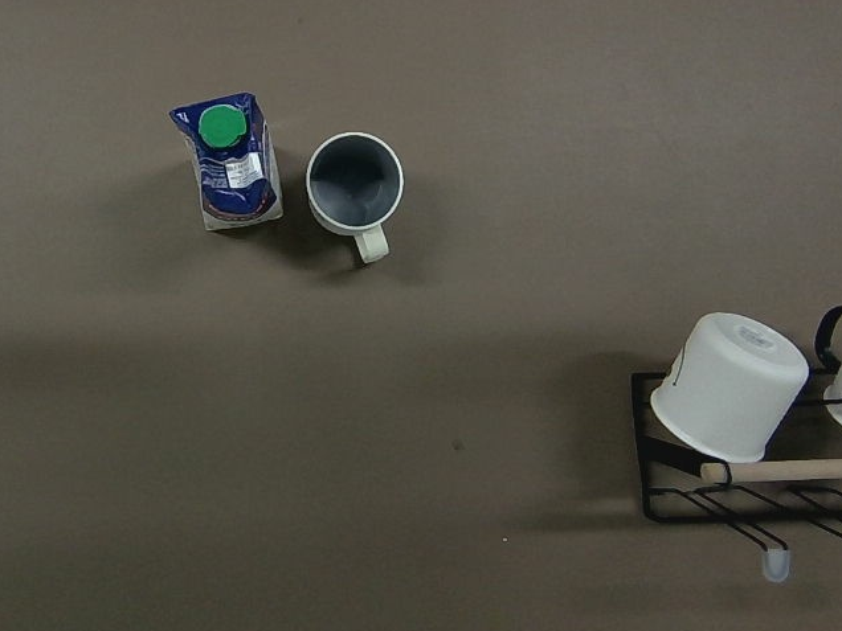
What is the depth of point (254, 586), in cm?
81.7
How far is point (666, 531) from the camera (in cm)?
82.2
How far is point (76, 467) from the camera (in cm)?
83.6
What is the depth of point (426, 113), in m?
0.869
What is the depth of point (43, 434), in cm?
83.7
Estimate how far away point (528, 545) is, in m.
0.820
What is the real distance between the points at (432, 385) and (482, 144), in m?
0.233
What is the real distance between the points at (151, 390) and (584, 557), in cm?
42.2
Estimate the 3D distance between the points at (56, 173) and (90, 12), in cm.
16.1
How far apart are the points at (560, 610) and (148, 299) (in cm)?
46.8
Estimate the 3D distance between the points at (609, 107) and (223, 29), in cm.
38.1
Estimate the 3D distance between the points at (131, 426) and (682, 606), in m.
0.524
